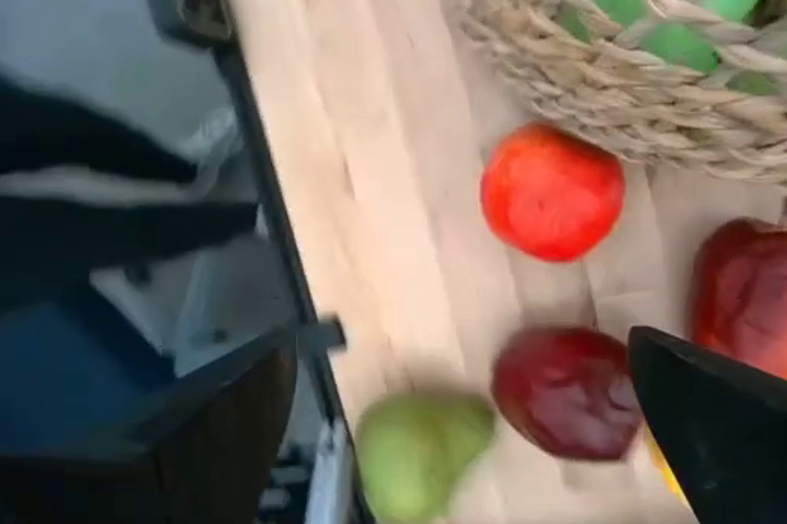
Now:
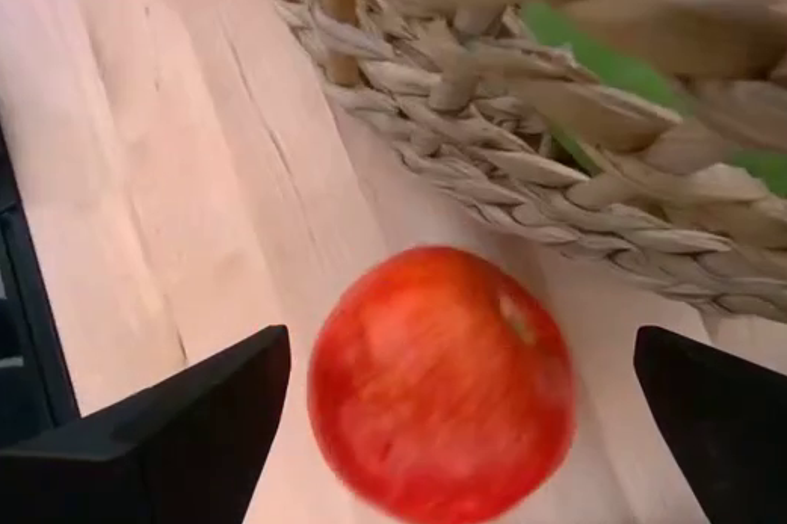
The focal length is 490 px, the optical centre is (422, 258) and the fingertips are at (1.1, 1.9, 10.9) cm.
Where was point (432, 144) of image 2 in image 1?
[518, 62]
